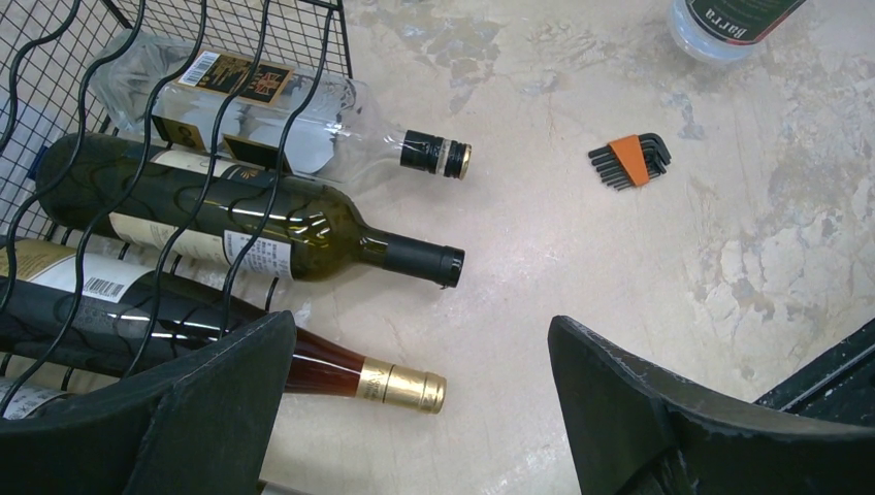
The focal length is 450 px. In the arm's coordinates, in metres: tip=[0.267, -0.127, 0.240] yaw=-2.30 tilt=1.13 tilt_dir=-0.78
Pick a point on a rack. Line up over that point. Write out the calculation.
Rack: at (287, 31)
Going straight down, the gripper lands at: (402, 356)
Offset right in the picture ≈ -0.120 m
Offset up in the picture ≈ 0.301 m
Picture right, in the arm's axes = (cos(yaw), sin(yaw)) = (cos(-2.30), sin(-2.30)) = (-0.666, -0.746)
Picture up, in the arm's axes = (-sin(yaw), cos(yaw)) = (0.746, -0.666)
Move = offset right × picture right + offset up × picture up = -0.120 × (-0.666, -0.746) + 0.301 × (0.746, -0.666) = (0.304, -0.111) m
Goal = tip + move = (0.267, -0.127) + (0.304, -0.111) = (0.571, -0.238) m
Length of the move = √(0.304² + (-0.111)²) = 0.324 m
Lined up before the move (within 0.02 m)? 0.324 ≥ 0.02, so no
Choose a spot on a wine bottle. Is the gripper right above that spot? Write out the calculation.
Wine bottle: at (317, 237)
Going straight down, the gripper lands at: (402, 356)
Offset right in the picture ≈ -0.062 m
Offset up in the picture ≈ 0.074 m
Picture right, in the arm's axes = (cos(yaw), sin(yaw)) = (cos(-2.30), sin(-2.30)) = (-0.666, -0.746)
Picture up, in the arm's axes = (-sin(yaw), cos(yaw)) = (0.746, -0.666)
Move = offset right × picture right + offset up × picture up = -0.062 × (-0.666, -0.746) + 0.074 × (0.746, -0.666) = (0.096, -0.003) m
Goal = tip + move = (0.267, -0.127) + (0.096, -0.003) = (0.363, -0.130) m
Length of the move = √(0.096² + (-0.003)²) = 0.096 m
Lined up (within 0.02 m)? 0.096 ≥ 0.02, so no
